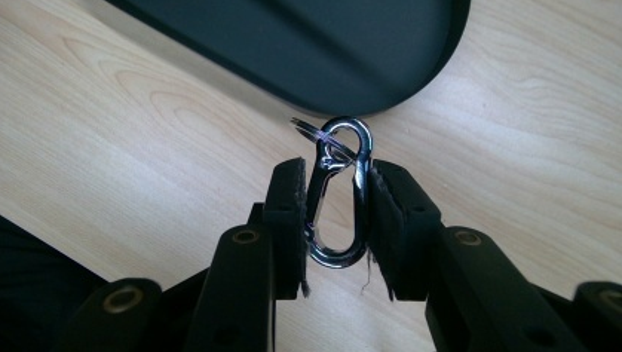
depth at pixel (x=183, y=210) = 23.8 centimeters
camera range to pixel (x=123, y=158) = 23.7 centimeters
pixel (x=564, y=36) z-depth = 22.4 centimeters
